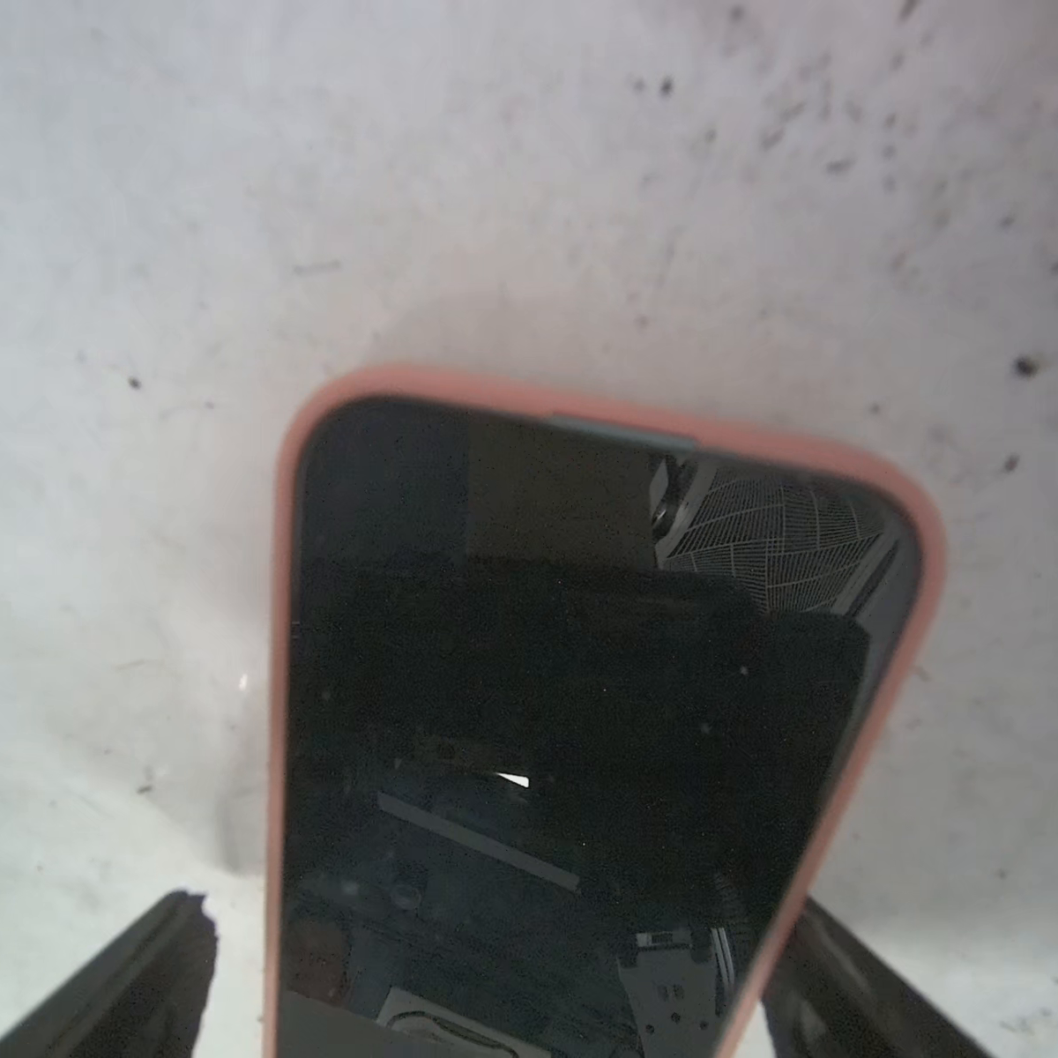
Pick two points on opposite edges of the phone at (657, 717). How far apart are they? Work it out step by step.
Real span: about 8.2 cm
Endpoints: (269, 709), (885, 723)
Span in pixels = sqrt((885 - 269)^2 + (723 - 709)^2) = 616 px
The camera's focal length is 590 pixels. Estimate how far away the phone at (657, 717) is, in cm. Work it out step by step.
Distance from the camera = focal length * real span / span in pixels = 590 * 8.2 / 616 = 7.9 cm
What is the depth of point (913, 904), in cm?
8.7
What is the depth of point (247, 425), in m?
0.073
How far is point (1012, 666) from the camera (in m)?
0.072
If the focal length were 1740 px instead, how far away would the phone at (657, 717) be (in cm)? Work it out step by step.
Distance from the camera = focal length * real span / span in pixels = 1740 * 8.2 / 616 = 23.2 cm
